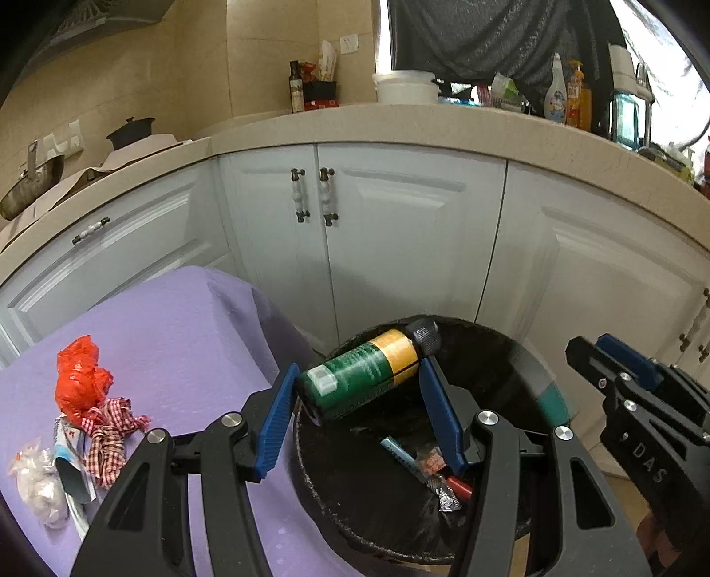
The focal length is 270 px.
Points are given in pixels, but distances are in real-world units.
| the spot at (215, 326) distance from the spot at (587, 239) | 46.3 centimetres |
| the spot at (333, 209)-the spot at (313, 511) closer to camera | the spot at (313, 511) |
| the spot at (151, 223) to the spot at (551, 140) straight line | 84.1 centimetres |
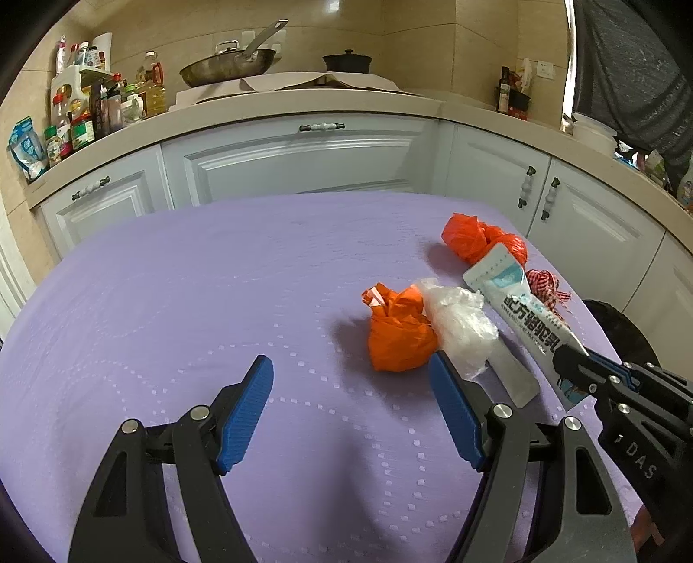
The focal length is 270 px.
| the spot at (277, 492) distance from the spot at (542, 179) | 74.3 centimetres |
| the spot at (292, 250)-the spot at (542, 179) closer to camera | the spot at (292, 250) |
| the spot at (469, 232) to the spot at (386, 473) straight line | 20.2 centimetres |
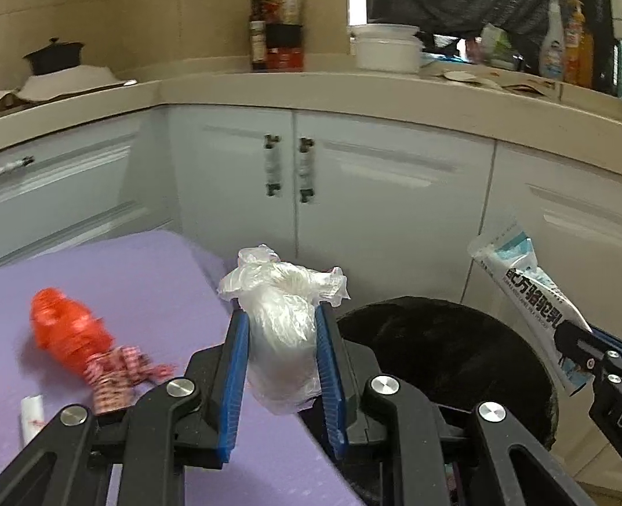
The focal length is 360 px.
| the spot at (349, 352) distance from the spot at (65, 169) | 77.2 centimetres |
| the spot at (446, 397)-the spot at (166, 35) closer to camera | the spot at (446, 397) |
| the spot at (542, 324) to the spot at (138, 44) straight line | 121.6 centimetres |
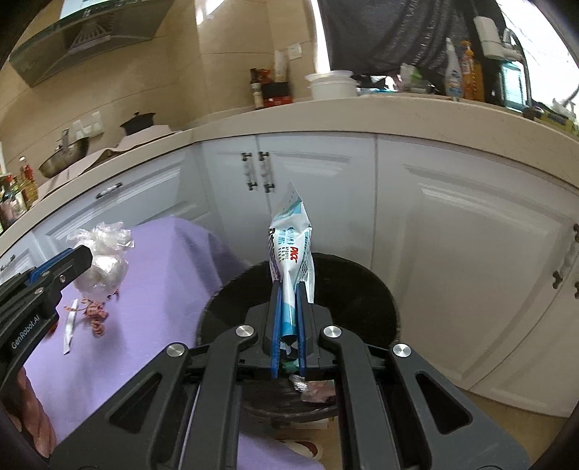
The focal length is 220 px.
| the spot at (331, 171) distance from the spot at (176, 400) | 45.8 centimetres |
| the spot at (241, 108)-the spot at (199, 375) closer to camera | the spot at (199, 375) |
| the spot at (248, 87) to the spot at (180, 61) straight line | 45.7 centimetres |
